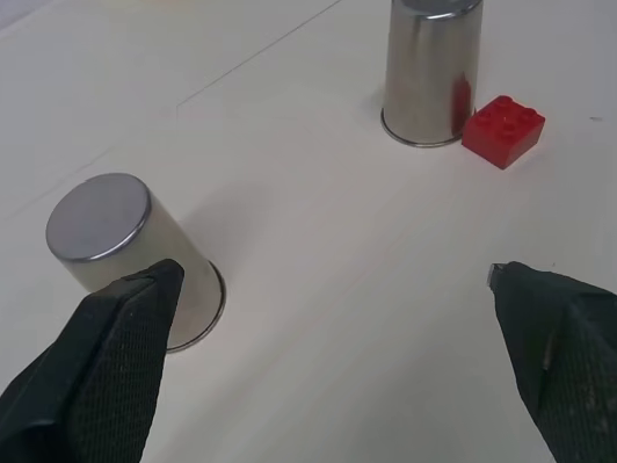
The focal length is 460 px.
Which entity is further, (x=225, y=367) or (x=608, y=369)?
(x=225, y=367)

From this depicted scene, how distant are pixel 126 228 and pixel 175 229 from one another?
27 millimetres

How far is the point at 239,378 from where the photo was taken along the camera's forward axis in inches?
8.34

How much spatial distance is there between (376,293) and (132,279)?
153mm

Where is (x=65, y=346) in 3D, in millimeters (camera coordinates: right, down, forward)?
(-35, 17, 64)

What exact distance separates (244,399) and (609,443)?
0.165 m

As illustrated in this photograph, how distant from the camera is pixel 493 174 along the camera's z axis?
0.254 m

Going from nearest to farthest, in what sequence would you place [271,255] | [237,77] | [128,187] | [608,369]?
[608,369]
[128,187]
[271,255]
[237,77]

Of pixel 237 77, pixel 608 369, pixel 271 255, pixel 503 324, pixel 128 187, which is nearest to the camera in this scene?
pixel 608 369

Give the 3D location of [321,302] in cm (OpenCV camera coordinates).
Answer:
(0.6, 3.5, 22.7)

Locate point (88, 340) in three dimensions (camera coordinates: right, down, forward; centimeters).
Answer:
(-3.2, 1.6, 6.5)

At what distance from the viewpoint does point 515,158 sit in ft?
0.834

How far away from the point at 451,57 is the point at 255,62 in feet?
0.537

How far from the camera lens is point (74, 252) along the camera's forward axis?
0.174 m

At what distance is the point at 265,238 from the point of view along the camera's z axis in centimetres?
25.5

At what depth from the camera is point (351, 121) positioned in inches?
11.67

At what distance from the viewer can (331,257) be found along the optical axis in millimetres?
241

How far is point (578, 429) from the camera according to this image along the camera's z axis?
70 millimetres

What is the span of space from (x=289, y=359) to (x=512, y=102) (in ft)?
0.595

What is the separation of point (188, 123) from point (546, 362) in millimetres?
290

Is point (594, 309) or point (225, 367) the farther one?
point (225, 367)

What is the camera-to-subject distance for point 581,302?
0.072 m

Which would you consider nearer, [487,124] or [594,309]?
[594,309]
